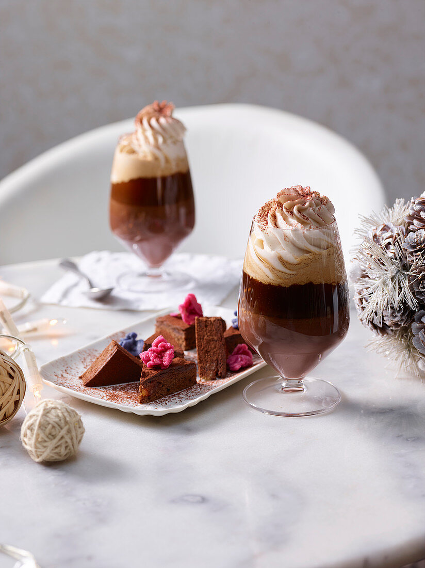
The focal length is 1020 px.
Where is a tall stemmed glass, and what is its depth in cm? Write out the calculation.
Location: (295, 323)
Endpoints: (283, 415), (309, 229)
Apparent span = √((309 − 283)² + (415 − 229)²) = 188 px
Physical span ≈ 13.9 cm
Distance from the camera = focal length × physical span ÷ apparent span = 1020 × 13.9 ÷ 188 = 75.4 cm
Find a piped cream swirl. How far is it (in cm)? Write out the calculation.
Location: (293, 239)
Endpoints: (267, 282), (319, 193)
Apparent span = √((319 − 267)² + (282 − 193)²) = 103 px
Physical span ≈ 7.4 cm
Distance from the camera = focal length × physical span ÷ apparent span = 1020 × 7.4 ÷ 103 = 73.3 cm
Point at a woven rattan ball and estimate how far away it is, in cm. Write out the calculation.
Location: (51, 431)
Endpoints: (29, 453), (74, 410)
Apparent span = √((74 − 29)² + (453 − 410)²) = 62 px
Physical span ≈ 4.3 cm
Distance from the camera = focal length × physical span ÷ apparent span = 1020 × 4.3 ÷ 62 = 70.7 cm
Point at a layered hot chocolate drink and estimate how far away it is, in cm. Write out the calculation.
Location: (294, 283)
Endpoints: (292, 378), (297, 186)
Apparent span = √((297 − 292)² + (378 − 186)²) = 192 px
Physical span ≈ 14.1 cm
Distance from the camera = focal length × physical span ÷ apparent span = 1020 × 14.1 ÷ 192 = 74.9 cm
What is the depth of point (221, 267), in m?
1.164
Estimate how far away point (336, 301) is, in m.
0.760
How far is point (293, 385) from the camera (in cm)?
80.7
